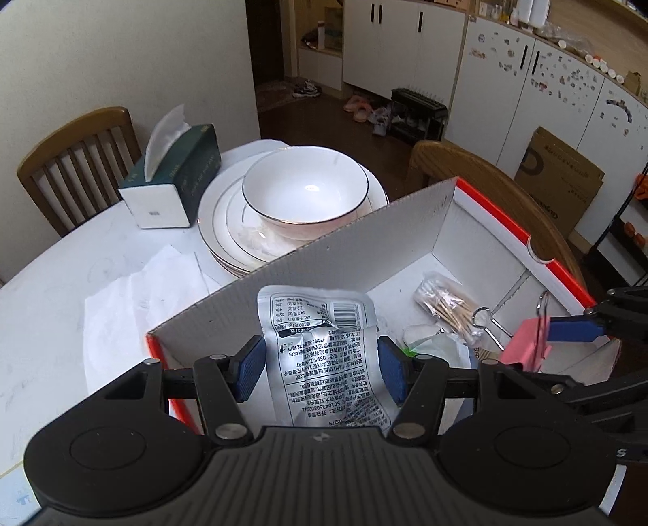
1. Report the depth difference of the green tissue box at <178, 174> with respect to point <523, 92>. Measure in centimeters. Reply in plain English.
About -82.8 centimetres.
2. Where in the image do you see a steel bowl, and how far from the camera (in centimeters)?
This image doesn't seem to have a steel bowl in it.
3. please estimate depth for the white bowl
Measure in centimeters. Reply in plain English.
About 30.4 centimetres.
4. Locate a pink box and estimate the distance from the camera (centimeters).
I don't see a pink box.
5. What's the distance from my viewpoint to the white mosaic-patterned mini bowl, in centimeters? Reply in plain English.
The camera can't see the white mosaic-patterned mini bowl from here.
